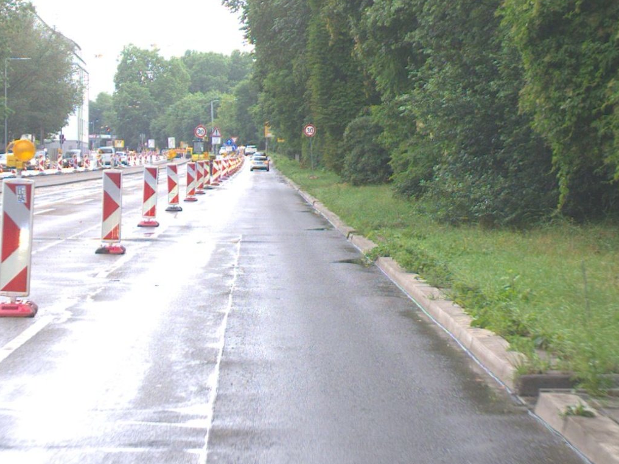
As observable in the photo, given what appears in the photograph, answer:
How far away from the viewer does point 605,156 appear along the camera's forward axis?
92.9ft

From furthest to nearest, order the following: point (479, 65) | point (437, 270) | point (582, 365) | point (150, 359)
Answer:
point (479, 65), point (437, 270), point (150, 359), point (582, 365)

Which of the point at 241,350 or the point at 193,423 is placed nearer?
the point at 193,423

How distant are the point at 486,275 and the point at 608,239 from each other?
7.95 metres

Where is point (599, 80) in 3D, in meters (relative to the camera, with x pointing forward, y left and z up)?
(25.90, -3.60, 1.87)

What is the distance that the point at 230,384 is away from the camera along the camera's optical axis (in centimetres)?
1355

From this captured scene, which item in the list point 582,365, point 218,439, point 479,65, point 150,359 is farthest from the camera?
point 479,65

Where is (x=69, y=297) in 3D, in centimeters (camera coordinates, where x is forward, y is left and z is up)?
(2132, 245, -67)

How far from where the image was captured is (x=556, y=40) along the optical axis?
26307 millimetres

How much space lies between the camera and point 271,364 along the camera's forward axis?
49.1 ft

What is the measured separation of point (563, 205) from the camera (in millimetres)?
32808

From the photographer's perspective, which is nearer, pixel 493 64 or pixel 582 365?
pixel 582 365

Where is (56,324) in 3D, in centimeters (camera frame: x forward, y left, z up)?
(1802, 218, -79)

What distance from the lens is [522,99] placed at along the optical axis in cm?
3305

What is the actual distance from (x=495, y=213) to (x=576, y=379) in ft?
70.0

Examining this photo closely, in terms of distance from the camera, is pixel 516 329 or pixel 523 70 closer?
pixel 516 329

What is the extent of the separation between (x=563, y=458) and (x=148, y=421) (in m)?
2.41

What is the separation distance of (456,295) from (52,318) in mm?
3978

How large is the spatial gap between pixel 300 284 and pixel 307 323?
5519 millimetres

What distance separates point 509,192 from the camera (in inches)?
1322

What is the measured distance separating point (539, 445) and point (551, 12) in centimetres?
1573

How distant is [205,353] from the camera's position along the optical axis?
50.9 ft

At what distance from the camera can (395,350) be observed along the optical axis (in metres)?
16.1
